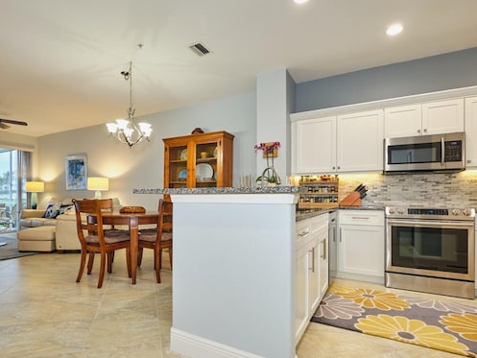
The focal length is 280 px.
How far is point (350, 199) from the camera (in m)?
3.562
